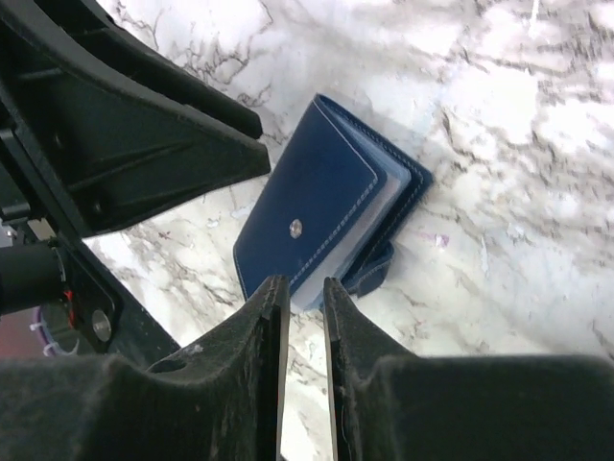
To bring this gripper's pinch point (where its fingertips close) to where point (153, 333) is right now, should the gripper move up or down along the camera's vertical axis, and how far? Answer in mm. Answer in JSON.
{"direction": "down", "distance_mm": 69}

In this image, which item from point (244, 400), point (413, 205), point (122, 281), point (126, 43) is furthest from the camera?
point (122, 281)

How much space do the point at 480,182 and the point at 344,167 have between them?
62mm

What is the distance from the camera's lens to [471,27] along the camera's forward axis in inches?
7.08

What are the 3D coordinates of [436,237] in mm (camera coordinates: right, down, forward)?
(64, 4, 202)

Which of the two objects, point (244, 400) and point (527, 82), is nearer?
point (244, 400)

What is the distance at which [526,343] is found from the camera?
0.185 m

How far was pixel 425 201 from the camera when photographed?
0.203 meters

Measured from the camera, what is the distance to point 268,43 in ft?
0.803

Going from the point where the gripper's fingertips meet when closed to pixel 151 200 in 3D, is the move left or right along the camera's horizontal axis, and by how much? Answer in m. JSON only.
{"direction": "left", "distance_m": 0.066}

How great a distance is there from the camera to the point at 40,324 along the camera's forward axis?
0.479 meters

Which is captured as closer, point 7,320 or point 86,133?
point 86,133

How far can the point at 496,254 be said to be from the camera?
0.614 feet

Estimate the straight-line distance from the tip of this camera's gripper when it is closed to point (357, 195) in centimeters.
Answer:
4.9

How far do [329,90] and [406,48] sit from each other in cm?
4.6

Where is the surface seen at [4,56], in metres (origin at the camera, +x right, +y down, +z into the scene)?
(-0.095, -0.055, 0.133)

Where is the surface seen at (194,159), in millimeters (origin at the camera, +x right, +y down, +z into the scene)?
(-47, -30, 176)

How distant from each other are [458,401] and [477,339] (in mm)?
186

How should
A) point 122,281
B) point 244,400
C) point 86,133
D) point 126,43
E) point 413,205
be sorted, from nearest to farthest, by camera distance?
point 244,400 → point 86,133 → point 126,43 → point 413,205 → point 122,281

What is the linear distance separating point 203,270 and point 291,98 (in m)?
0.141

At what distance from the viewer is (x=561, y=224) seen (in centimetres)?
17.0

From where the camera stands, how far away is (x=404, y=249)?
0.701ft

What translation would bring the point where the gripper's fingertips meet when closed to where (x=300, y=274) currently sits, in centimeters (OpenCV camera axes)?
(-0.2, 0.0, 4.4)

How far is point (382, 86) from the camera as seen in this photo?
0.208 m

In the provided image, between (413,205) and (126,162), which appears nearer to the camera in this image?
(126,162)

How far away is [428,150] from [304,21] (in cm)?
10.1

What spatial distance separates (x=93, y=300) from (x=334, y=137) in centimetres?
31.1
